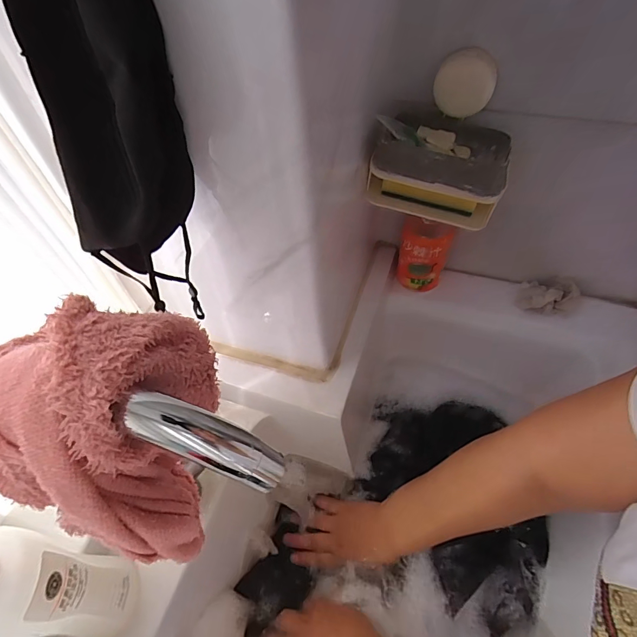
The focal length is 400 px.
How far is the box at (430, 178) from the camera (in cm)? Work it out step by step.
Edges: (372, 149), (506, 187)
Real span ≈ 14.1 cm
Span in the image = √((506 − 372)² + (187 − 149)²) = 139 px
Distance = focal length × real span / span in the image = 400 × 14.1 / 139 = 40.6 cm
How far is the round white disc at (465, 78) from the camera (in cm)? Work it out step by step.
Edges: (464, 48), (464, 118)
Real span ≈ 6.6 cm
Span in the image = 118 − 48 = 70 px
Distance = focal length × real span / span in the image = 400 × 6.6 / 70 = 37.7 cm
